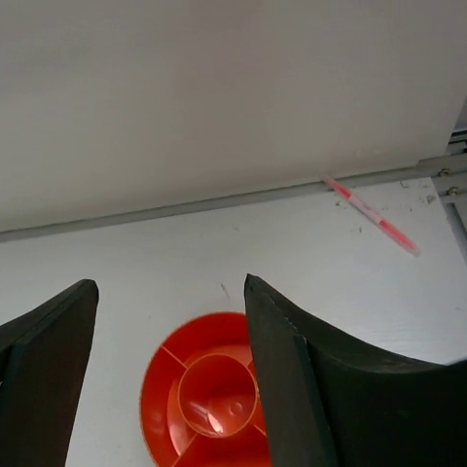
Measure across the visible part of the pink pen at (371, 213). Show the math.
Actual span: about 14.5 cm
Edge pixels: (326, 176), (419, 254)
Apparent span = sqrt((419 - 326)^2 + (254 - 176)^2) = 121 px
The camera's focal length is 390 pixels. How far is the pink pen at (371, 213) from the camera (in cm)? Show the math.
Depth = focal length * actual span / apparent span = 390 * 14.5 / 121 = 46.7 cm
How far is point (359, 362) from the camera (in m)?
0.068
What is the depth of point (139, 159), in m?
0.487
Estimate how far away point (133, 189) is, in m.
0.540
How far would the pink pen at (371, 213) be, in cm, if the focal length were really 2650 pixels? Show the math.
Depth = focal length * actual span / apparent span = 2650 * 14.5 / 121 = 317.6 cm
